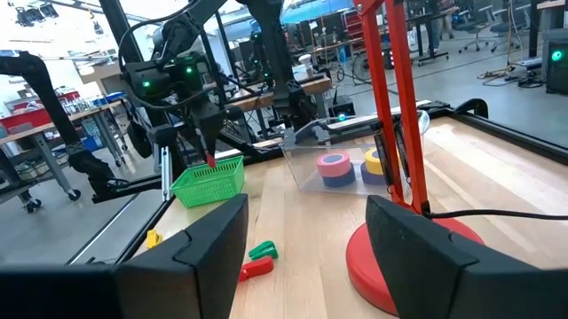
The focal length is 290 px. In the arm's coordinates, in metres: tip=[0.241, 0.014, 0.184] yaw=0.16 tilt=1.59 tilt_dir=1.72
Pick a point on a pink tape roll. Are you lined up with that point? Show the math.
Pink tape roll: at (334, 163)
Spot straight below the gripper: below the picture
Offset right in the picture ≈ 0.040 m
Offset up in the picture ≈ 0.351 m
Picture right, in the arm's axes = (cos(yaw), sin(yaw)) = (cos(0.16), sin(0.16)) = (0.987, 0.159)
Picture up, in the arm's axes = (-sin(yaw), cos(yaw)) = (-0.159, 0.987)
Move = offset right · picture right + offset up · picture up = 0.040 · (0.987, 0.159) + 0.351 · (-0.159, 0.987) = (-0.016, 0.353) m
Goal = tip + move = (0.241, 0.014) + (-0.016, 0.353) = (0.225, 0.367) m
Distance to move = √((-0.016)² + 0.353²) = 0.353 m
Lined up (within 0.02 m)? 0.353 ≥ 0.02, so no
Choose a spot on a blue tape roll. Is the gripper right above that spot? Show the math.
Blue tape roll: at (342, 181)
Spot straight below the gripper: below the picture
Offset right in the picture ≈ 0.047 m
Offset up in the picture ≈ 0.360 m
Picture right, in the arm's axes = (cos(yaw), sin(yaw)) = (cos(0.16), sin(0.16)) = (0.987, 0.159)
Picture up, in the arm's axes = (-sin(yaw), cos(yaw)) = (-0.159, 0.987)
Move = offset right · picture right + offset up · picture up = 0.047 · (0.987, 0.159) + 0.360 · (-0.159, 0.987) = (-0.011, 0.363) m
Goal = tip + move = (0.241, 0.014) + (-0.011, 0.363) = (0.230, 0.377) m
Distance to move = √((-0.011)² + 0.363²) = 0.363 m
Lined up (within 0.02 m)? 0.363 ≥ 0.02, so no
